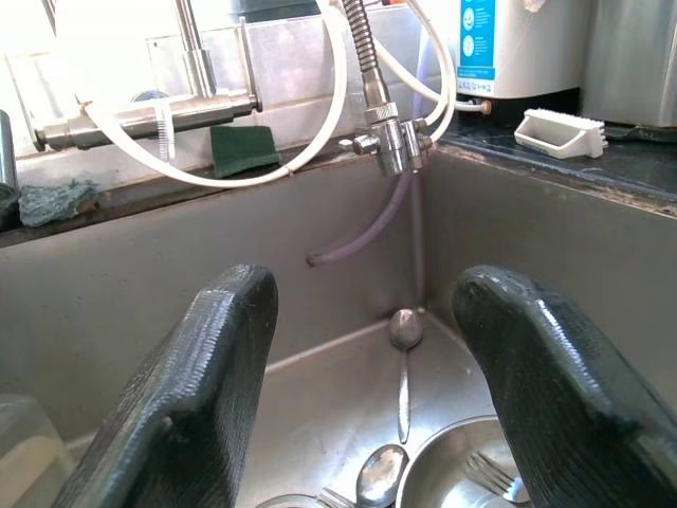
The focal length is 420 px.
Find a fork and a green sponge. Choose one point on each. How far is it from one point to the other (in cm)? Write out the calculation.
Fork: pixel (482, 470), depth ≈ 33.8 cm
Green sponge: pixel (240, 148), depth ≈ 42.3 cm
Gap in the image plane ≈ 35.2 cm
Depth gap = 42.3 − 33.8 = 8.5 cm
Distance = √(gap in the image plane² + depth gap²) = √(35.2² + 8.5²) = 36.2 cm
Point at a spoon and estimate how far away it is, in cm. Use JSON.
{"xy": [405, 323], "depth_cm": 49.2}
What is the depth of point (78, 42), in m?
0.355
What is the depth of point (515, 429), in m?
0.078
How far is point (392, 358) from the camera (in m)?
0.476
